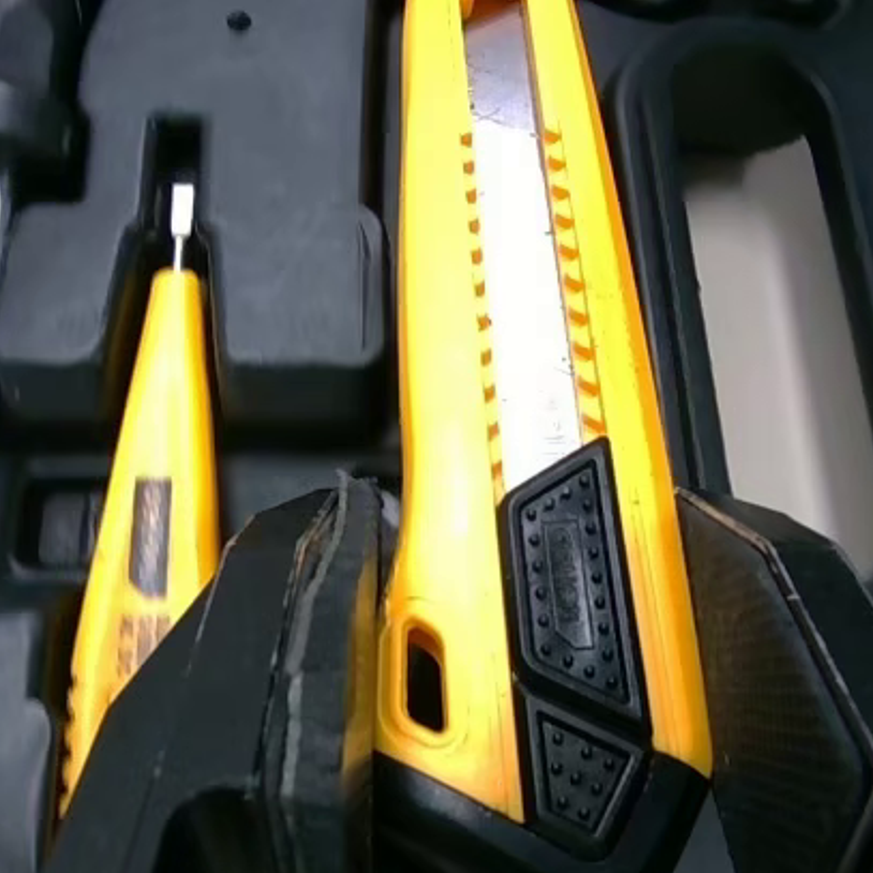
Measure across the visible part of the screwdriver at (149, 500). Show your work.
Physical span ≈ 1.2 cm
Edge pixels: (108, 492), (217, 515)
Span in the image = √((217 − 108)² + (515 − 492)²) = 111 px
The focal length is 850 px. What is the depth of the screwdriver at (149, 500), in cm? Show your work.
Depth = focal length × physical span ÷ span in the image = 850 × 1.2 ÷ 111 = 9.2 cm
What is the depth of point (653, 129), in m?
0.135
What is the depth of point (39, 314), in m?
0.104
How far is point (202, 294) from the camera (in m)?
0.112
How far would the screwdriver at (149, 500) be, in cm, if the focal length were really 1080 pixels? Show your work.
Depth = focal length × physical span ÷ span in the image = 1080 × 1.2 ÷ 111 = 11.7 cm
